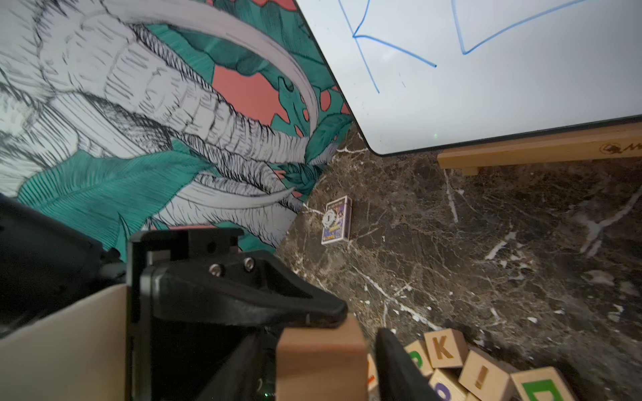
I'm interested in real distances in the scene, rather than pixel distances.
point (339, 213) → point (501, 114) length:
27.9 centimetres
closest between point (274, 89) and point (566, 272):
point (566, 272)
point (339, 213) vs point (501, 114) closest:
point (501, 114)
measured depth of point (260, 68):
50.5 centimetres
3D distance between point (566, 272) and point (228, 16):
63.0 centimetres
